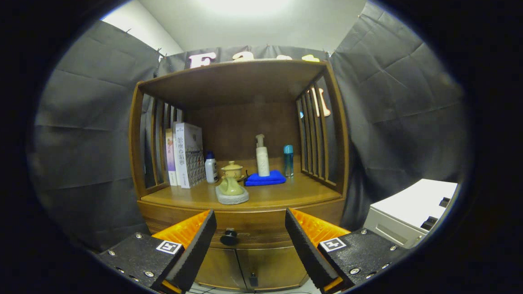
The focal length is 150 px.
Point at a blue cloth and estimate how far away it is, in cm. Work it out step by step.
Pixel: (274, 179)
Endpoints: (247, 180), (283, 176)
Span in the image = √((283 − 247)² + (180 − 176)²) = 36 px
Actual span ≈ 12.3 cm
Distance = focal length × actual span / span in the image = 150 × 12.3 / 36 = 51.2 cm
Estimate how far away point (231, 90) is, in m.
0.479
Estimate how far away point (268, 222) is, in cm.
28.8
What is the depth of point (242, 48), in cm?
109.3
